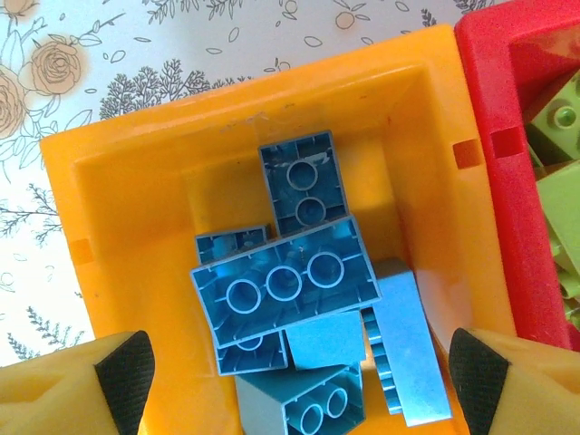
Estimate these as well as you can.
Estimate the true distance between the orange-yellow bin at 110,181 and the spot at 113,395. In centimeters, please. Roughly 6.7 cm in a straight line.
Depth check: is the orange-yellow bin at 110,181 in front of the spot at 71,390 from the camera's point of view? no
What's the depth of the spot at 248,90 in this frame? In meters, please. Somewhere near 0.096 m.
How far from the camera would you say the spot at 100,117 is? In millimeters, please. It's 179 mm away.
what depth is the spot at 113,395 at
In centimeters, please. Somewhere near 7.6 cm.
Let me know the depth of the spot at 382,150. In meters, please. Maybe 0.163 m.
